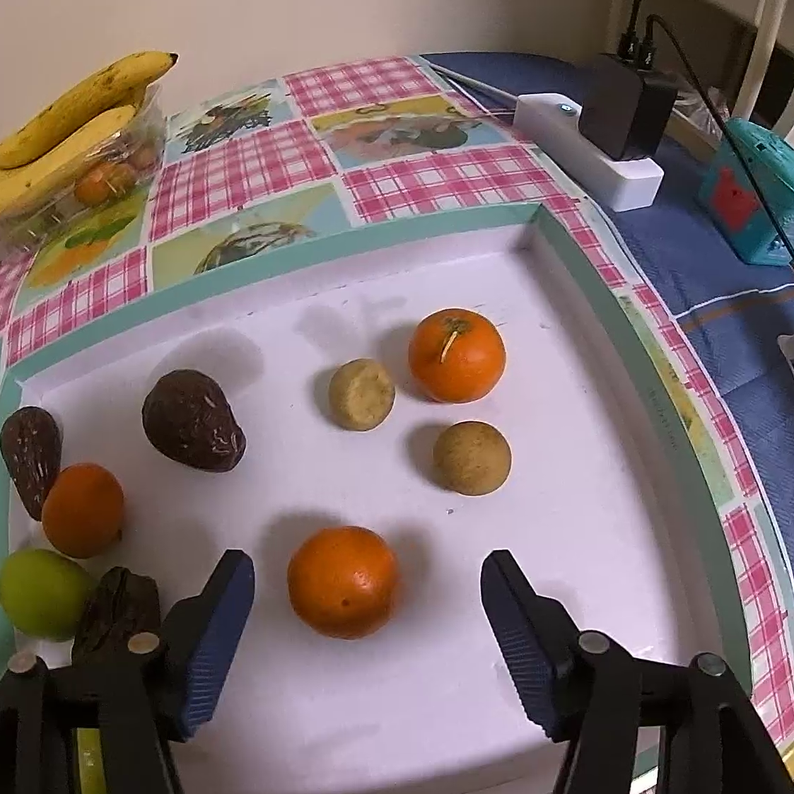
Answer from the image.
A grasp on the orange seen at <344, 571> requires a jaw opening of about 1.3 inches.
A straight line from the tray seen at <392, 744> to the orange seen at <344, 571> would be 2.8 inches long.
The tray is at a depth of 5.0 inches.
